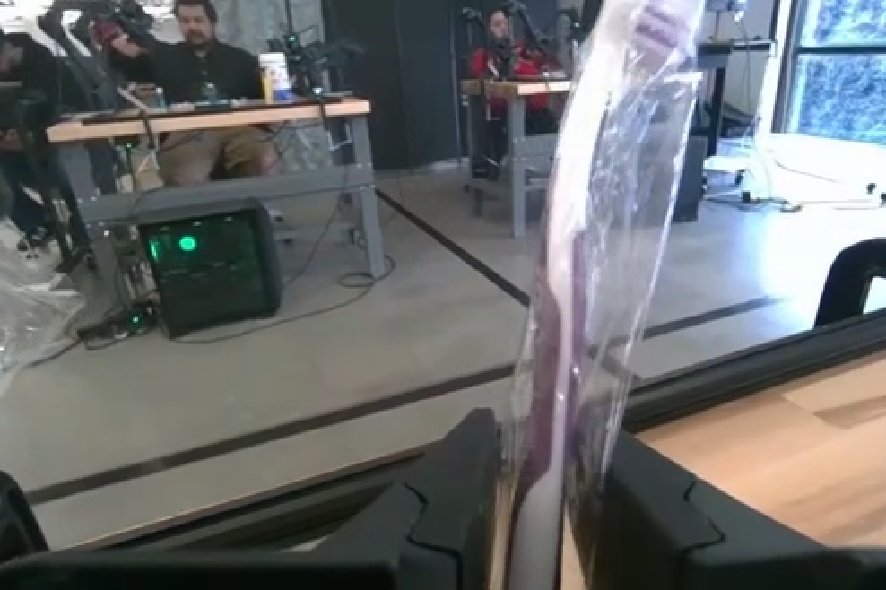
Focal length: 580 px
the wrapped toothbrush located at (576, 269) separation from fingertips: 1.5 in.
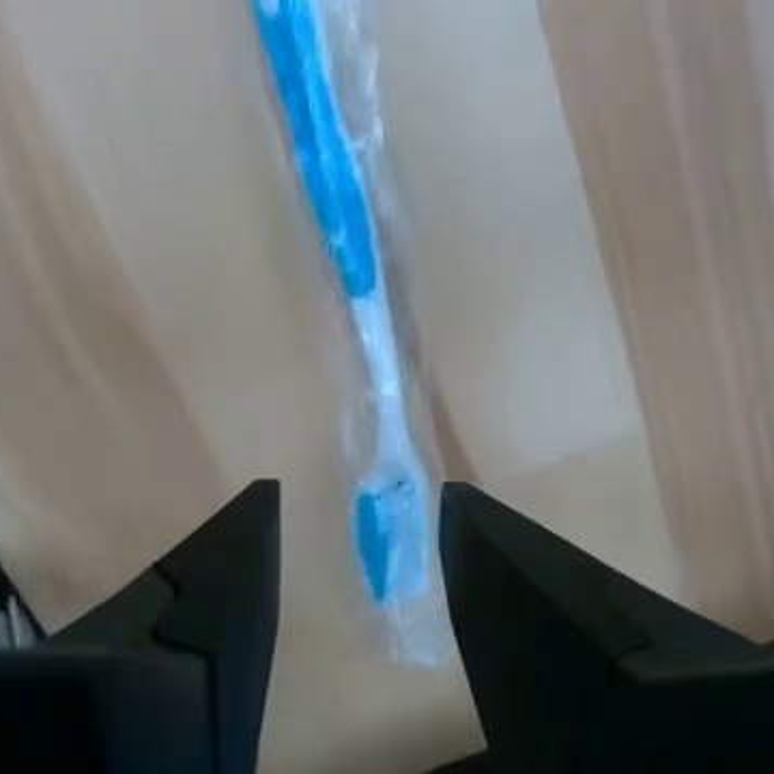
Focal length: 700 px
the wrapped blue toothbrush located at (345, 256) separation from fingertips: 1.9 in.
